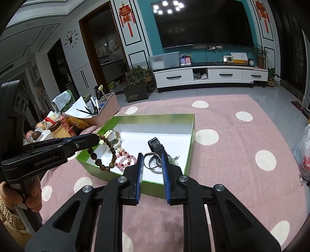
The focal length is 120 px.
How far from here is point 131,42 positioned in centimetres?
174.4

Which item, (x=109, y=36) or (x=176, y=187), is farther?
(x=109, y=36)

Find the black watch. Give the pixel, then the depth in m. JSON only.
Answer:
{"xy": [156, 145], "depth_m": 0.259}

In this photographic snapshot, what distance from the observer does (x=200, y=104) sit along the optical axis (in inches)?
18.66

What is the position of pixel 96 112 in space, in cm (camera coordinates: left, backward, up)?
(26.0, -50.4, 6.2)

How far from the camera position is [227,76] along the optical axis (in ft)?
4.780

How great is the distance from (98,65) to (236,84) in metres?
2.880

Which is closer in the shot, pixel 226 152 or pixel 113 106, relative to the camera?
pixel 226 152

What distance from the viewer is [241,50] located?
1317 millimetres

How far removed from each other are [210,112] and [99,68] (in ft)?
9.244

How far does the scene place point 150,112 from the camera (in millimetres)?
525

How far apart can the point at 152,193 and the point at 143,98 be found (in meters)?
1.750

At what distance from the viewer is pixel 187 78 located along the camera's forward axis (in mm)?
1666

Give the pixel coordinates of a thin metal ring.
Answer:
(152, 160)

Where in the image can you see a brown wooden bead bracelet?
(105, 155)

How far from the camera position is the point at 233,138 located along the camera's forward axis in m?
0.284

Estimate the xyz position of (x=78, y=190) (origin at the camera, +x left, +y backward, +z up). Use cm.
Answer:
(21.5, -25.7, -18.3)

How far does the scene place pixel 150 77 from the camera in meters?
1.928

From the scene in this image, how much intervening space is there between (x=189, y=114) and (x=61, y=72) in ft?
14.496

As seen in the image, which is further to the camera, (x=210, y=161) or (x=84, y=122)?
(x=84, y=122)
